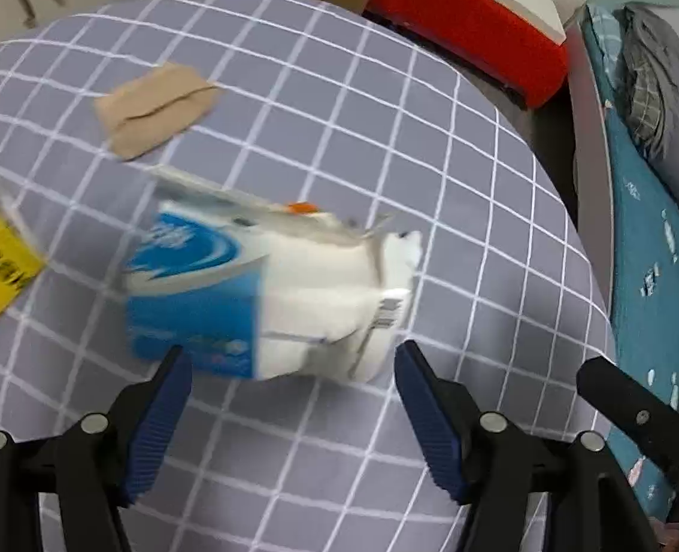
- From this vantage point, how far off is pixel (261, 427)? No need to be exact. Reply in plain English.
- Measured from the camera, pixel (261, 427) is 16 centimetres away.
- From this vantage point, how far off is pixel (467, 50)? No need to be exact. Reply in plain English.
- Measured from the camera, pixel (467, 50) is 110 centimetres away.
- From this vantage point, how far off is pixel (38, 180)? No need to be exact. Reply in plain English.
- Measured from the camera, pixel (38, 180) is 15 centimetres away.
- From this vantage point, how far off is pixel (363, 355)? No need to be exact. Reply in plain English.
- Measured from the camera, pixel (363, 355) is 16 centimetres away.
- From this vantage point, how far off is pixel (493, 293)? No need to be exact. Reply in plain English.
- Measured from the camera, pixel (493, 293) is 21 centimetres away.
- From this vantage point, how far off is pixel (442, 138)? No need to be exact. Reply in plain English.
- Measured from the camera, pixel (442, 138) is 22 centimetres away.
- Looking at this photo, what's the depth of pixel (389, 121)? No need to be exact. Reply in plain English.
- In this image, the depth of pixel (389, 121) is roughly 21 centimetres.
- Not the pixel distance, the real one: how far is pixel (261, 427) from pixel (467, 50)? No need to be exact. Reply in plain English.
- From pixel (261, 427) to pixel (467, 50) it is 139 centimetres.
